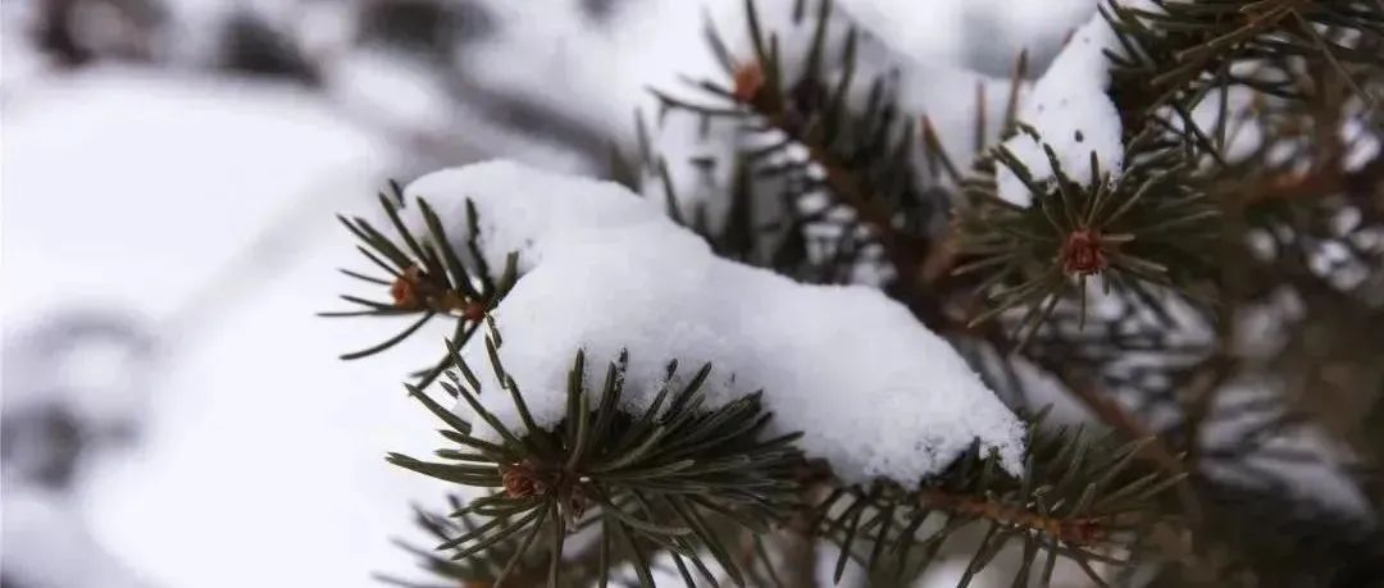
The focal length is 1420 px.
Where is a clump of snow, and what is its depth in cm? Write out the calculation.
Position in the image: (714, 320)
Edge pixels: (408, 191), (1021, 445)
Size in the image = √((1021 − 408)² + (445 − 191)²) = 664 px
True size ≈ 9.8 cm
Depth = focal length × true size ÷ size in the image = 1420 × 9.8 ÷ 664 = 21.0 cm
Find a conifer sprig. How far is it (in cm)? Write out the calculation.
Position in the image: (424, 277)
Edge pixels: (338, 219), (486, 315)
Size in the image = √((486 − 338)² + (315 − 219)²) = 176 px
True size ≈ 2.7 cm
Depth = focal length × true size ÷ size in the image = 1420 × 2.7 ÷ 176 = 21.8 cm
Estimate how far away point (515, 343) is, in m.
0.194
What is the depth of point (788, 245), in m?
0.272
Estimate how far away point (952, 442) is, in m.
0.204
